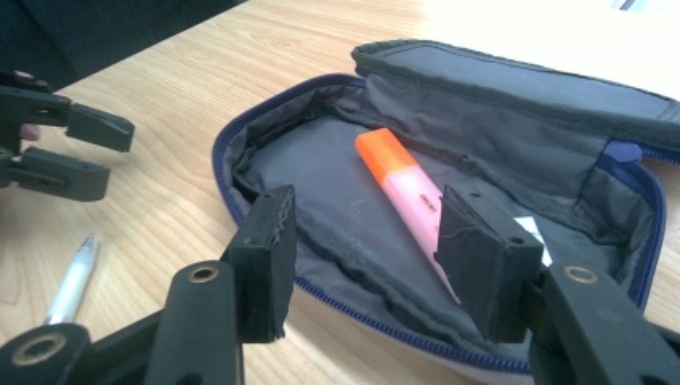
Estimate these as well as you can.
Q: Pixel (x=175, y=97): how much farther than the highlighter @ (x=401, y=188), in millimetres?
A: 147 millimeters
Q: Determine whether the pen @ (x=71, y=281) is positioned at a distance of less than 100 millimeters from the camera.
A: Nope
Q: Along the viewing direction, how far away is pixel (x=122, y=193), in millimetres?
A: 246 millimeters
Q: Can you measure the pen @ (x=71, y=281) to pixel (x=348, y=166), in millimetres?
A: 169 millimeters
Q: Looking at this photo, what's the depth of pixel (x=93, y=93), in millimetres?
A: 360 millimeters
Q: Tell me how far into the scene pixel (x=348, y=166) sits, measured from the camera. (Unit: millimetres)
A: 221 millimeters
Q: how far between the highlighter @ (x=401, y=188) and pixel (x=501, y=167)
(Unit: millimetres)
A: 64 millimeters
